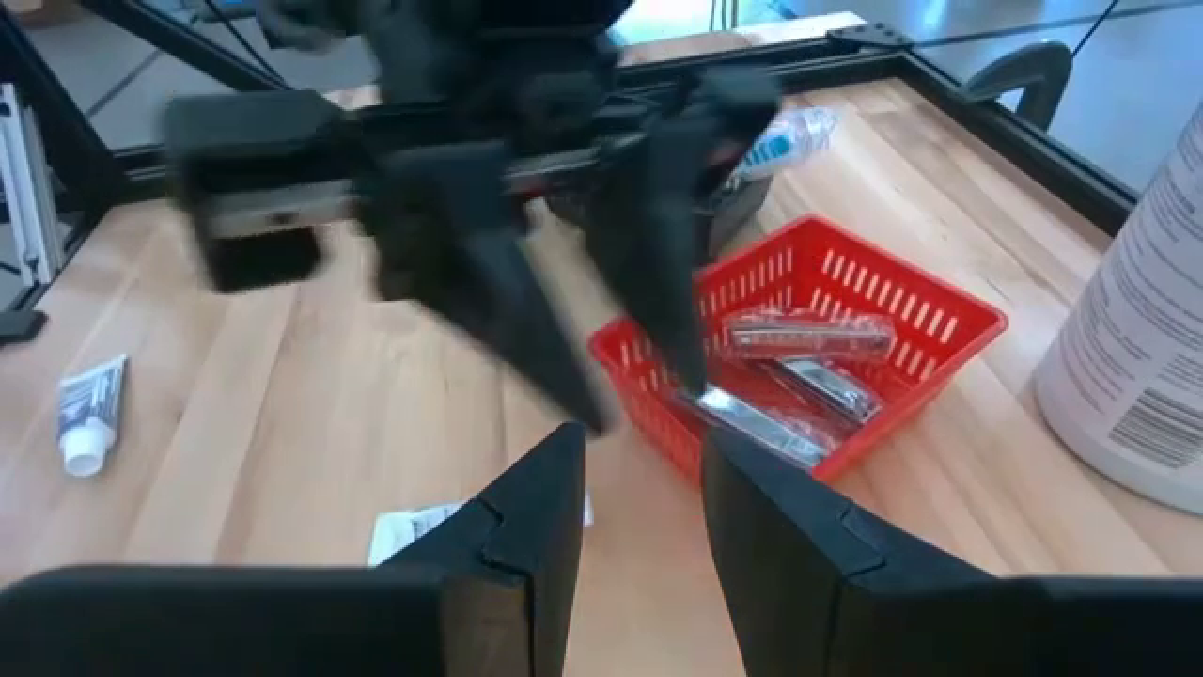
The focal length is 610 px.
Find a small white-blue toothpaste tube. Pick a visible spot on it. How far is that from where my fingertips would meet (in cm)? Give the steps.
Where the fingertips would meet: at (656, 446), depth ≈ 10.9 cm
Small white-blue toothpaste tube: at (89, 392), depth ≈ 34.4 cm
Forward = object depth − fingertip depth = 34.4 − 10.9 = 23.5 cm
Right of the fingertips ≈ -29.9 cm
Down from the fingertips ≈ 1.0 cm
Total distance = √(forward² + right² + down²) = √(23.5² + (-29.9)² + 1.0²) = 38.0 cm
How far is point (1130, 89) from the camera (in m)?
2.172
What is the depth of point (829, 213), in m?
0.424
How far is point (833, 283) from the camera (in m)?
0.328
